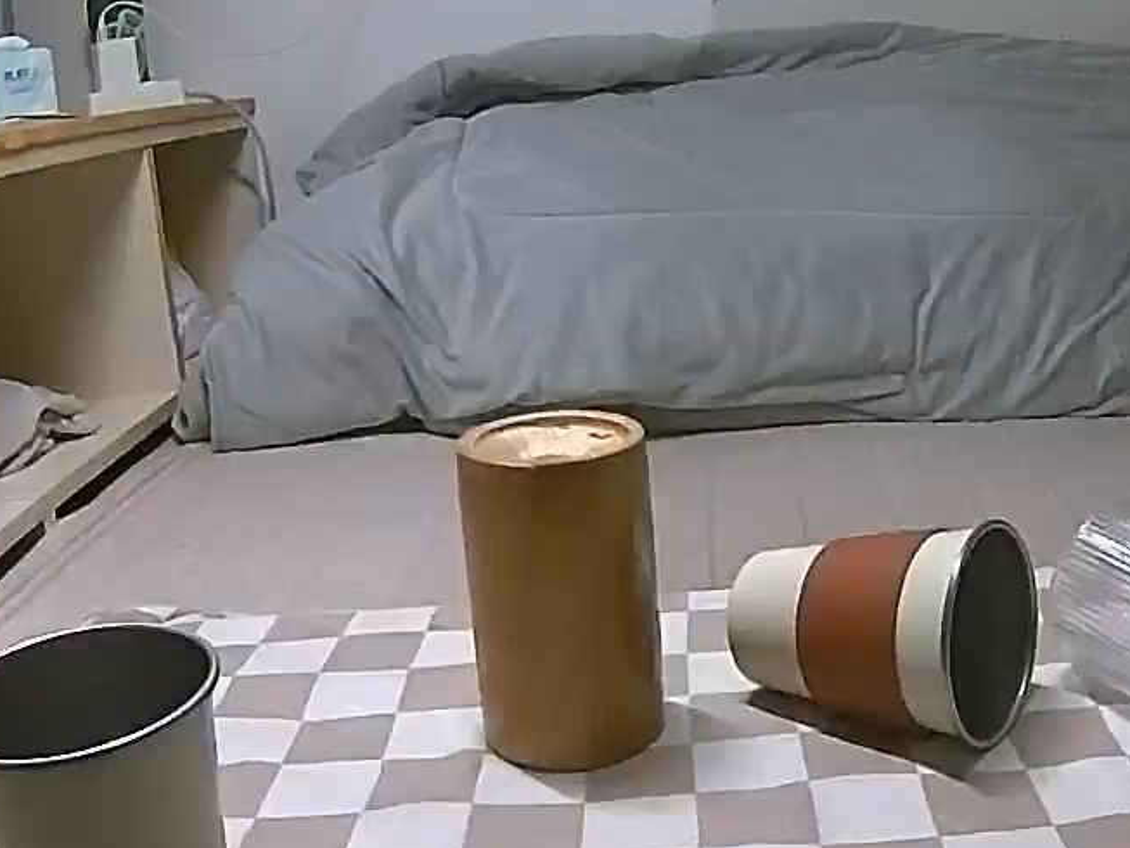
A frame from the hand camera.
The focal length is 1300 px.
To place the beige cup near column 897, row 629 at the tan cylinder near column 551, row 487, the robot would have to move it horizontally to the left in the image.
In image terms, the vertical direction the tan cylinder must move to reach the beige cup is down.
